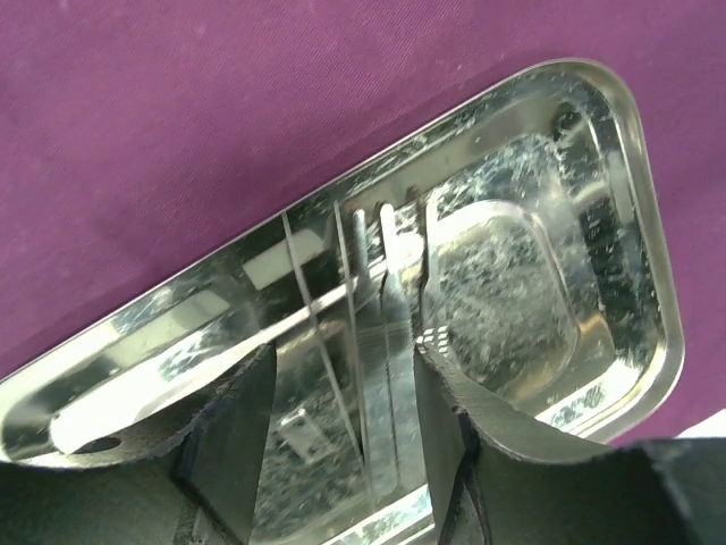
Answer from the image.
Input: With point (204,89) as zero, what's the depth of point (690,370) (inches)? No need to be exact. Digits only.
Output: 4
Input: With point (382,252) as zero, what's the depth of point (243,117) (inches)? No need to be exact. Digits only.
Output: -1
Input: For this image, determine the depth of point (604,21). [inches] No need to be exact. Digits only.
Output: 5
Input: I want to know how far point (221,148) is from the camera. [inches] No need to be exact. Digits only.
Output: 5
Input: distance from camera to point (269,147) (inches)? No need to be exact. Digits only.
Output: 5
